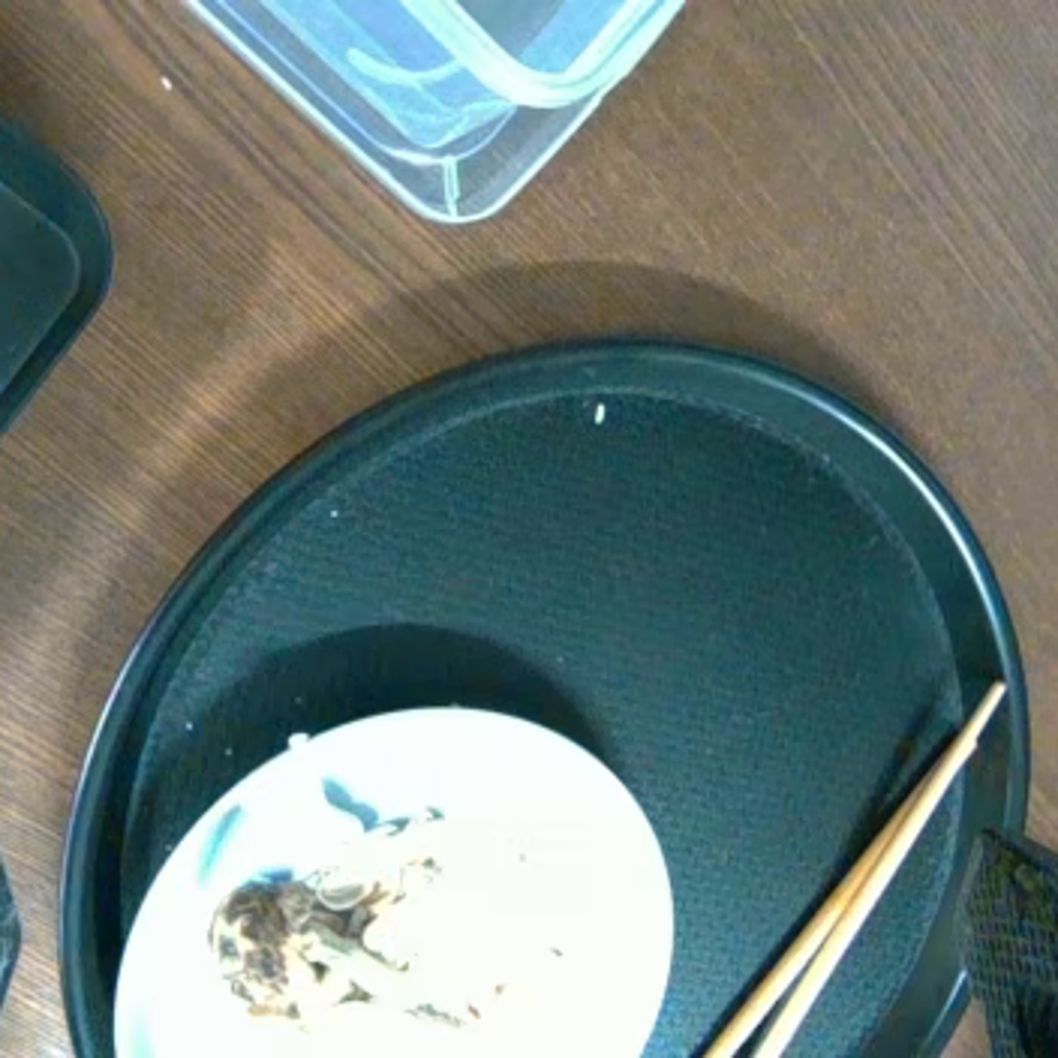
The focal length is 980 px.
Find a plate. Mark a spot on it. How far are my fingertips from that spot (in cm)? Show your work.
Where the fingertips would meet: at (491, 889), depth ≈ 9.5 cm
Plate: at (530, 864), depth ≈ 34.4 cm
Forward = object depth − fingertip depth = 34.4 − 9.5 = 24.9 cm
Right of the fingertips ≈ 1.1 cm
Down from the fingertips ≈ 7.9 cm
Straight-line distance = √(forward² + right² + down²) = √(24.9² + 1.1² + 7.9²) = 26.1 cm
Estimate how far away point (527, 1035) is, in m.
0.351
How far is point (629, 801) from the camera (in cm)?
34.6
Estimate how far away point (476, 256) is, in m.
0.315
